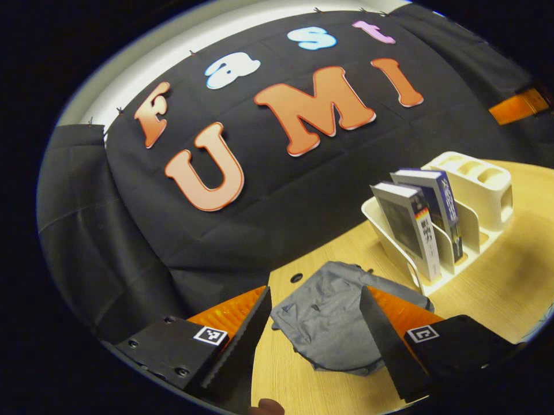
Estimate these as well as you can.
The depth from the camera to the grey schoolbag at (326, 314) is 36.3 centimetres.
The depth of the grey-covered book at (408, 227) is 29.6 centimetres.
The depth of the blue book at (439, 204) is 25.2 centimetres.
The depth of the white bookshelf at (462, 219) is 24.8 centimetres.
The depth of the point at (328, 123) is 56.3 centimetres.
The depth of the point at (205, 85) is 56.3 centimetres.
